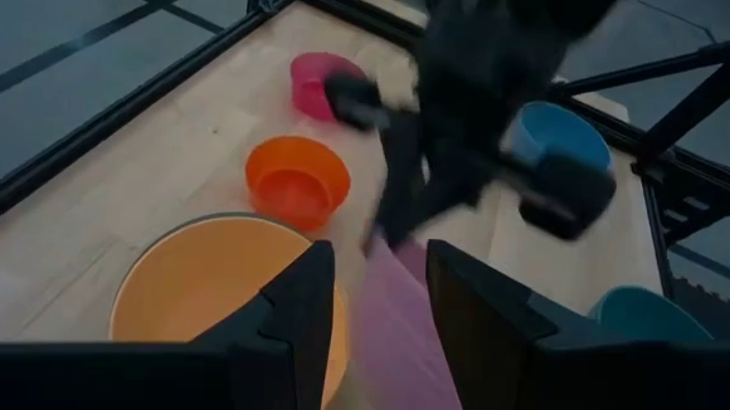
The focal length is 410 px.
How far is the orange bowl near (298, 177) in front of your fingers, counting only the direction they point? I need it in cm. 38.5
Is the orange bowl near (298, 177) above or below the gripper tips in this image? Above
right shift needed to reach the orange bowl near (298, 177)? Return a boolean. False
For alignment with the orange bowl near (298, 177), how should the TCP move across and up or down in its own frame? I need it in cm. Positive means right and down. [-7.2, 10.7]
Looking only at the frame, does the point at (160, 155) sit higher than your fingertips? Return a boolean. True
